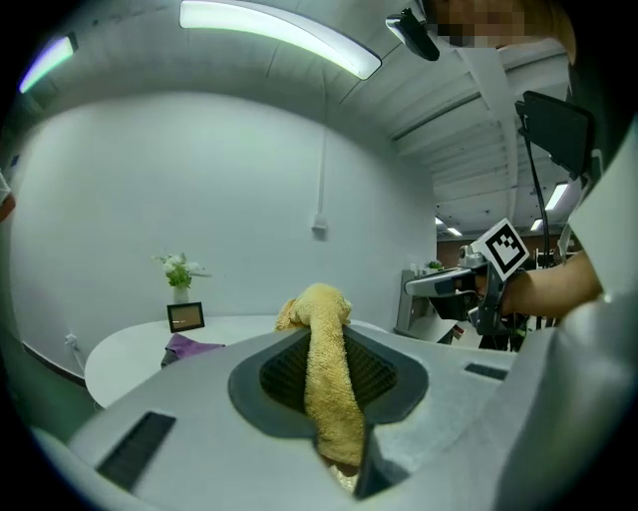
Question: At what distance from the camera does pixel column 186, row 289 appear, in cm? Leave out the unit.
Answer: 51.5

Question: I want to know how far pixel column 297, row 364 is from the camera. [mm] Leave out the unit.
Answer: 86

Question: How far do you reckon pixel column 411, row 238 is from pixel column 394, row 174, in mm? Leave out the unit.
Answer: 728

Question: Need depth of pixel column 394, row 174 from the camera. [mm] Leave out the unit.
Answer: 1424

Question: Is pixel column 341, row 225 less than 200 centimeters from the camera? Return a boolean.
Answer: true

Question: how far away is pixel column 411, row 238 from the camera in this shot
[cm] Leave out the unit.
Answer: 153.8

